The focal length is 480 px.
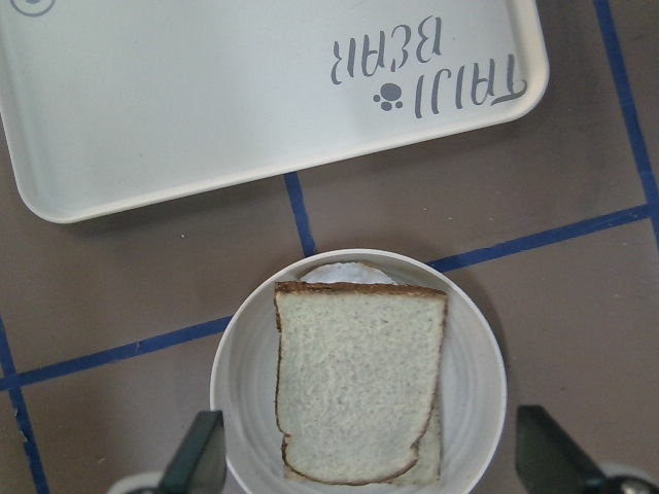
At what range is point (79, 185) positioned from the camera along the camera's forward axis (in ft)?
1.14

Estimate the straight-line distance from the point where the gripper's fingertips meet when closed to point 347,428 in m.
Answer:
0.18

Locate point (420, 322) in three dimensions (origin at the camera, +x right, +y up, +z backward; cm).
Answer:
(5.7, -4.8, -30.5)

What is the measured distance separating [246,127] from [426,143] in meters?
0.13

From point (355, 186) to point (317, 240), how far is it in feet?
0.16

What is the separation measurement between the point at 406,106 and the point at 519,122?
0.08 m

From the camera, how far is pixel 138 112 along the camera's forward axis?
34.7 centimetres

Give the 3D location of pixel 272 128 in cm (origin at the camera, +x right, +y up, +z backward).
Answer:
(-4.3, 8.6, -34.5)

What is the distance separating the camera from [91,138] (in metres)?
0.35

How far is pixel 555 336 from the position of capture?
0.34 meters

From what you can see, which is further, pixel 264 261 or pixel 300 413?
pixel 264 261

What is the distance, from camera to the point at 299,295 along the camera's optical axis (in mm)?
296

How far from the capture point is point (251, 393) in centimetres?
34.3

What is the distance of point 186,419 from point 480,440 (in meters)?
0.21

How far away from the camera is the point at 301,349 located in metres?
0.31

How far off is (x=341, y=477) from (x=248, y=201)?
205mm

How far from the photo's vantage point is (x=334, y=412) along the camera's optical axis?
0.32 m

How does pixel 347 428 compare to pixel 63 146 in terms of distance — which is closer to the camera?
pixel 347 428

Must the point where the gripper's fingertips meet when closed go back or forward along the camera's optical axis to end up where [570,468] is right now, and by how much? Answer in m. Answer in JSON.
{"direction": "back", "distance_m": 0.049}

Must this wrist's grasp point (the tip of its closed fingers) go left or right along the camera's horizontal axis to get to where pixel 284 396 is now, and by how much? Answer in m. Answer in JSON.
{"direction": "left", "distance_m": 0.042}

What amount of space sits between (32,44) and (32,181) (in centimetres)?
10.1

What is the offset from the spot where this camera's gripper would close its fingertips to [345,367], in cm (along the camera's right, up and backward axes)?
(-0.3, -2.1, -15.0)

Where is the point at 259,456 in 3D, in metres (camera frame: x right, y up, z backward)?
(-0.051, -0.149, -0.340)

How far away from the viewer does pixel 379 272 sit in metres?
0.33

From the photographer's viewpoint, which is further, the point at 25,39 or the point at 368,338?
the point at 25,39
